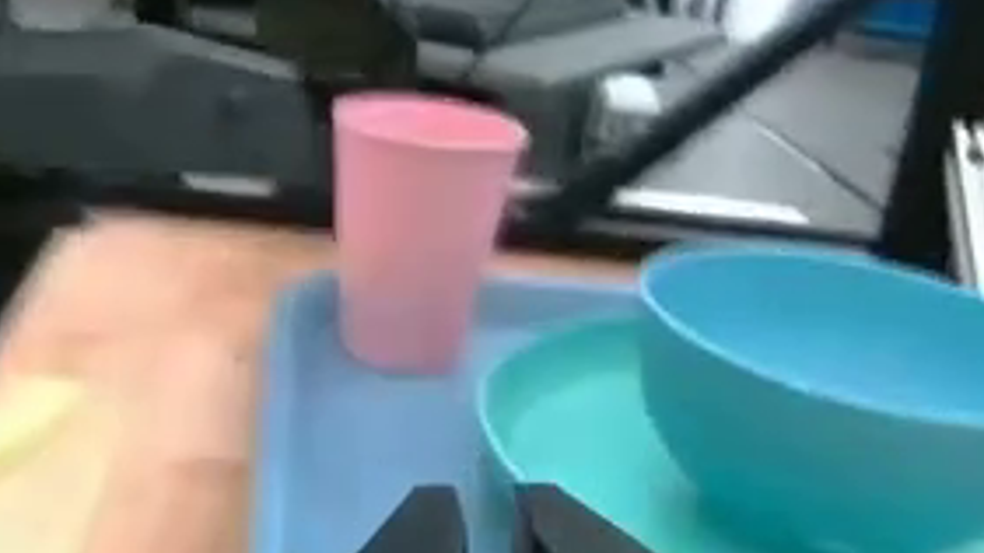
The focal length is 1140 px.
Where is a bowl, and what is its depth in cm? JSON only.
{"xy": [856, 365], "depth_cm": 44.7}
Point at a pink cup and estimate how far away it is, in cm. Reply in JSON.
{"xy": [425, 148], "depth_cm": 45.5}
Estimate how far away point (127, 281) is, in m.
0.58
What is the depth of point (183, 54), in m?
0.18
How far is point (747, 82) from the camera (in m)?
0.66
